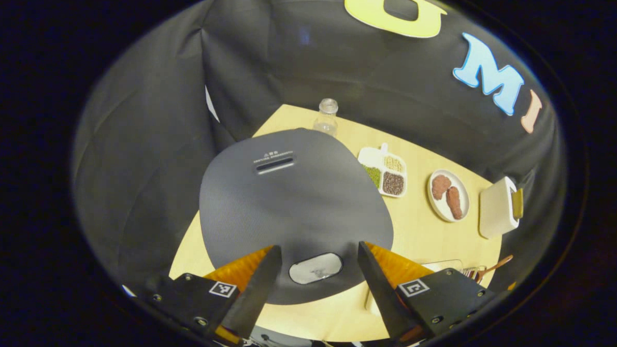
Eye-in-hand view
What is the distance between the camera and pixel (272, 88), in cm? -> 60.1 cm
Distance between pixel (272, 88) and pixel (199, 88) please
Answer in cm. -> 33.6 cm
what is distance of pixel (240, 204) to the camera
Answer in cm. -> 17.3 cm
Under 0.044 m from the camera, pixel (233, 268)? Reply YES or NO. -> NO
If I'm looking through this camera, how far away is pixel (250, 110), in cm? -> 71.0 cm
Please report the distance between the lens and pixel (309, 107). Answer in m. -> 0.648 m
